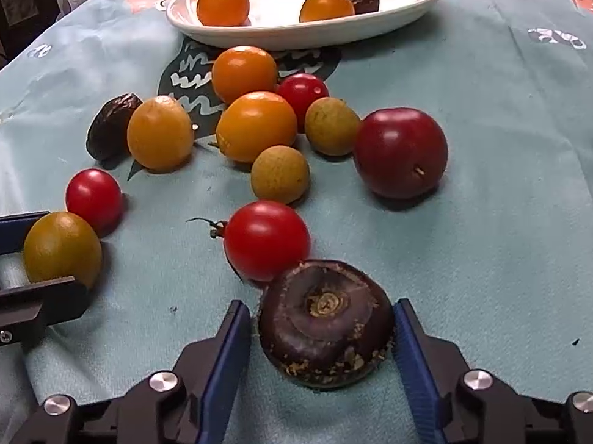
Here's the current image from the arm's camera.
Considering only the image's vertical axis, the way the dark purple-brown fruit @ 327,332 lies from the dark red plum is down.
In order to be centred horizontally, the dark red plum would have to be shifted to the left.
